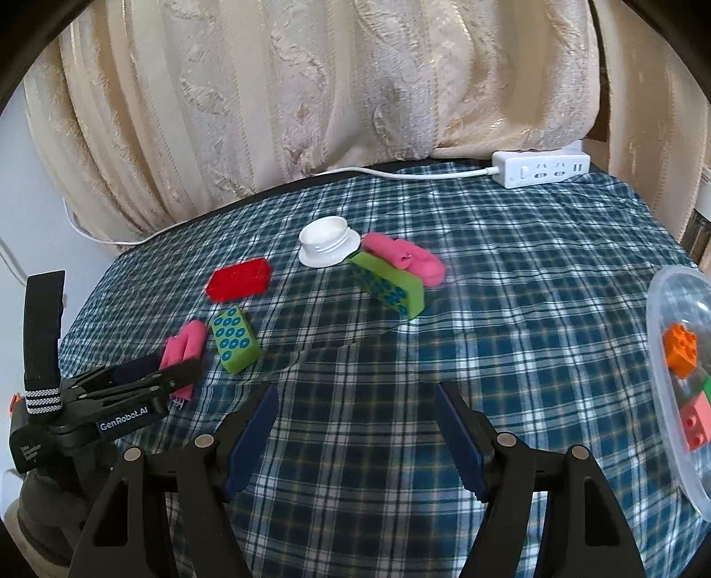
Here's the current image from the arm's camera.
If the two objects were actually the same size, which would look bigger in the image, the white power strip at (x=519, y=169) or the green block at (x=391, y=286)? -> the green block
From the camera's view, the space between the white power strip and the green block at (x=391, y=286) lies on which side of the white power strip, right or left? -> left
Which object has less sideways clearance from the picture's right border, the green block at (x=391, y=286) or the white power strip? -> the white power strip
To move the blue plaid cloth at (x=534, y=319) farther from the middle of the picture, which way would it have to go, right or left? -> right
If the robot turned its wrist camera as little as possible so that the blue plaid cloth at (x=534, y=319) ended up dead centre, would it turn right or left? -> right
